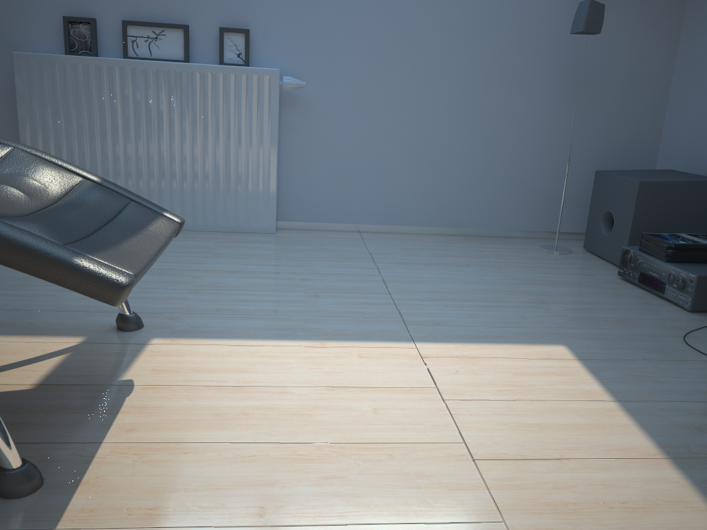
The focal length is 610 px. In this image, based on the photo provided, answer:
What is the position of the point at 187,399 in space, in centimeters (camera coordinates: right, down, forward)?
(-38, 31, 139)

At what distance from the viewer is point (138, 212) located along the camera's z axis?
4.98ft

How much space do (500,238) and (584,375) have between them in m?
1.74

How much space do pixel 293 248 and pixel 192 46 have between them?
110cm

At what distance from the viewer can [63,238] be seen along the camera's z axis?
44.5 inches

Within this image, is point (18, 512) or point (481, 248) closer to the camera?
point (18, 512)

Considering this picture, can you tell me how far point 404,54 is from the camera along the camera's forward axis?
120 inches

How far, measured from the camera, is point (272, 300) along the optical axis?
210cm

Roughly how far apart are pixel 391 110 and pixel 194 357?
1.93 meters

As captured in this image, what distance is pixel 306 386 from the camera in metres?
1.49

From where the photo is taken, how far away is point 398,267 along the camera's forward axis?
2.61 metres

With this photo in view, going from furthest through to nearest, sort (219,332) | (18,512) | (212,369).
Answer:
(219,332) > (212,369) > (18,512)

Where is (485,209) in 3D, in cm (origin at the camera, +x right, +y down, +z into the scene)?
(71, -30, 330)

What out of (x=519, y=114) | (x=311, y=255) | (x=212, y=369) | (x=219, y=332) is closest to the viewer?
(x=212, y=369)

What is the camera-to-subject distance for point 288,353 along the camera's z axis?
1670 millimetres

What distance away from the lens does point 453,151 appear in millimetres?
3204

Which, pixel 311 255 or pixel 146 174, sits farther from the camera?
pixel 146 174

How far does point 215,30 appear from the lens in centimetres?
294

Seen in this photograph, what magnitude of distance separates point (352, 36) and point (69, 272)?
2.32 metres

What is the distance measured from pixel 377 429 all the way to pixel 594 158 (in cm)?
251

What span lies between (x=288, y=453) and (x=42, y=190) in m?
0.81

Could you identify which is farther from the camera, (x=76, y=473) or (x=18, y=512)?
(x=76, y=473)

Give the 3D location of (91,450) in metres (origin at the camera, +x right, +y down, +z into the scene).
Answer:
(-0.50, 0.36, 1.18)
